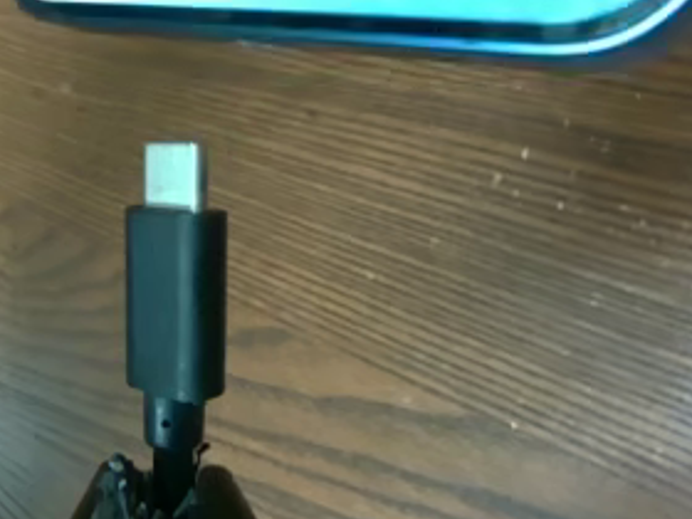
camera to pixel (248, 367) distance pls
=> 29.8 cm
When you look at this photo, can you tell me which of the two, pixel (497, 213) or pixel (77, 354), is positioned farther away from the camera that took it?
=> Pixel (77, 354)
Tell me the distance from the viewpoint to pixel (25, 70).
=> 39.9 cm
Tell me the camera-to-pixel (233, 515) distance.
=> 7.8 cm
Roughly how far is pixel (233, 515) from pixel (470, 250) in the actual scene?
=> 19.3 cm
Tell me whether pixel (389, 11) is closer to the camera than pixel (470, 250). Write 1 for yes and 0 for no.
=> 1
